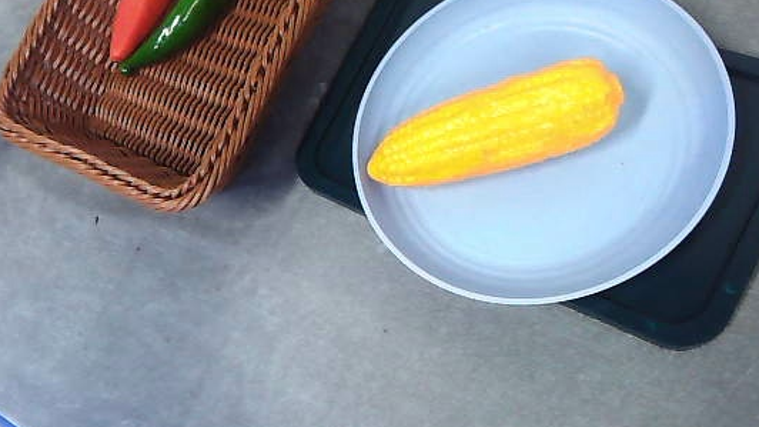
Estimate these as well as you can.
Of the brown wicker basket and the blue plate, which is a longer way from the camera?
The brown wicker basket.
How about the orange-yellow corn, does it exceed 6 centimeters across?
No.
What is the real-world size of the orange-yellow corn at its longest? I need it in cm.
13.7 centimeters.
